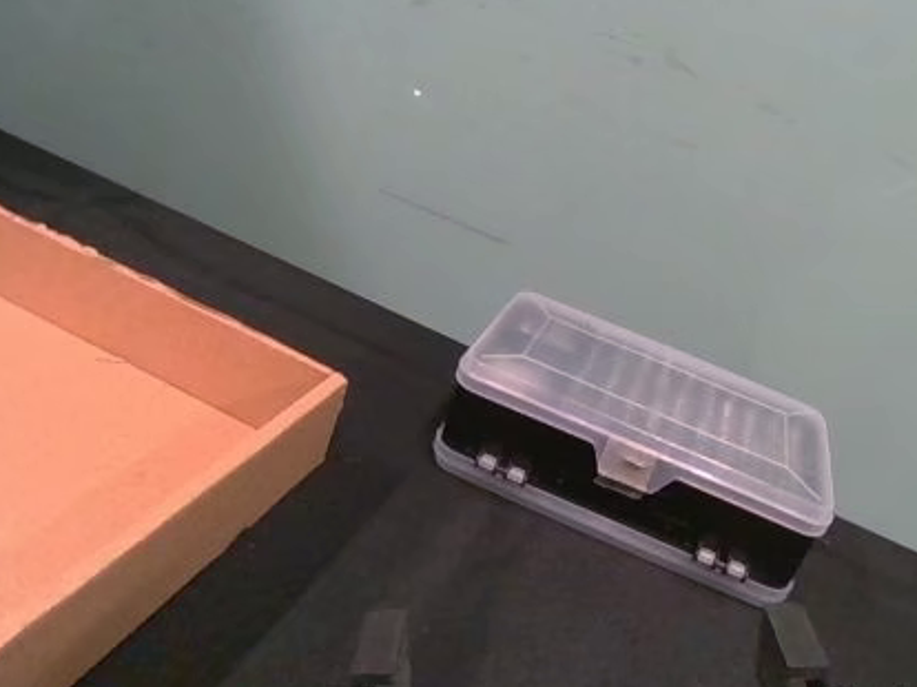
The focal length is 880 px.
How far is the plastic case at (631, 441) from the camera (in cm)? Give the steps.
Physical size ≈ 14.9 cm
Edges: (459, 369), (829, 524)
Size in pixels = √((829 - 459)² + (524 - 369)²) = 401 px
Depth = focal length · physical size / size in pixels = 880 · 14.9 / 401 = 32.7 cm
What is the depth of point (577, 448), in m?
0.334
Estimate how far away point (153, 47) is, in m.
0.766
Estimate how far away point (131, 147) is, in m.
0.813
